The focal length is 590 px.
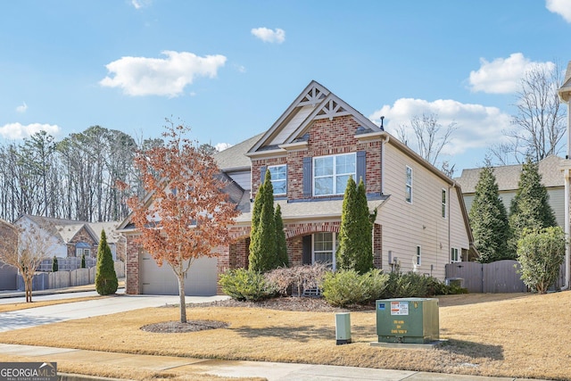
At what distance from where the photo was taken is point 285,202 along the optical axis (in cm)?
2305

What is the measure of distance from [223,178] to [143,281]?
19.1 ft

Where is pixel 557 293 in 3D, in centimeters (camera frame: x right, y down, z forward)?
(789, 298, 1700)

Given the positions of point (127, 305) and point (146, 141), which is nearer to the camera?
point (127, 305)

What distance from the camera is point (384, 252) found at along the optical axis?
21.2 meters

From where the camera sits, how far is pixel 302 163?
22938 millimetres

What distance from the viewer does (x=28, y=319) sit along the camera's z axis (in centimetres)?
1848

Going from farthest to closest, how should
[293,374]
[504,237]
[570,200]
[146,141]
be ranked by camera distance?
[146,141] → [504,237] → [570,200] → [293,374]

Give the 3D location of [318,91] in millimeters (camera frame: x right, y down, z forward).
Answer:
(1302, -3960, 23391)

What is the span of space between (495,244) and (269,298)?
1898 cm

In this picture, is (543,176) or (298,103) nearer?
(298,103)

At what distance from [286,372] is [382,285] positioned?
8.56 meters

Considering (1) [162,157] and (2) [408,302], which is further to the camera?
(1) [162,157]

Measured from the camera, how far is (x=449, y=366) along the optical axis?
975 cm

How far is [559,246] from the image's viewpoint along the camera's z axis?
59.7 ft

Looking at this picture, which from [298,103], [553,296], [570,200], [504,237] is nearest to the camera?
[553,296]

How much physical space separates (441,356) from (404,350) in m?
0.71

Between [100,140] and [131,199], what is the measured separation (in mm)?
50967

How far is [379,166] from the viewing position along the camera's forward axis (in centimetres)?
2138

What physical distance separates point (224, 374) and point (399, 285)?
9895mm

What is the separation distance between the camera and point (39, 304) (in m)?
23.3

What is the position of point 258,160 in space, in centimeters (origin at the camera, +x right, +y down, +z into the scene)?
(-114, -127, 2442)

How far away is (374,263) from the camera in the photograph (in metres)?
21.0
